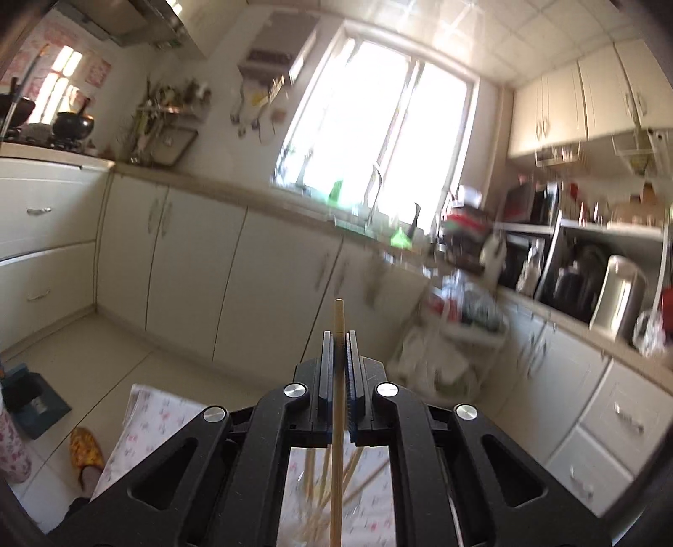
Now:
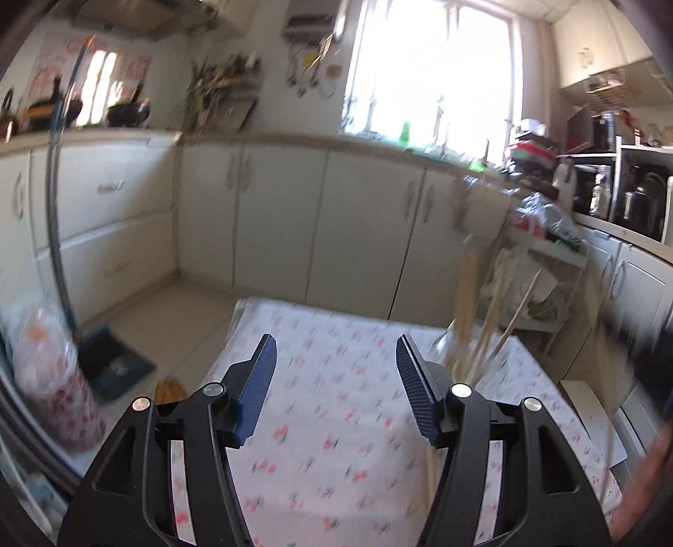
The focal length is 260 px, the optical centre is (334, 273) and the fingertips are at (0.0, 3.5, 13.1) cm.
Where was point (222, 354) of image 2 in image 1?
[118, 445]
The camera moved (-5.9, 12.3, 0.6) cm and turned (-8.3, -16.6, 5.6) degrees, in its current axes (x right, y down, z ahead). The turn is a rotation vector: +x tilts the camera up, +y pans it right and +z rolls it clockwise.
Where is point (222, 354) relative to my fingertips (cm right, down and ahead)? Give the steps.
Same point in image 1: (118, 445)
Lens distortion: too large to triangulate
Depth ≈ 29.7 cm
Right of the camera ≈ -14.3 cm
Down from the camera ≈ 10.3 cm
From the fingertips = (right, down, depth) − fingertips = (-14.3, 10.3, 29.7) − (0.0, 3.5, 13.1) = (-14.3, 6.8, 16.6) cm
Between the fingers? no
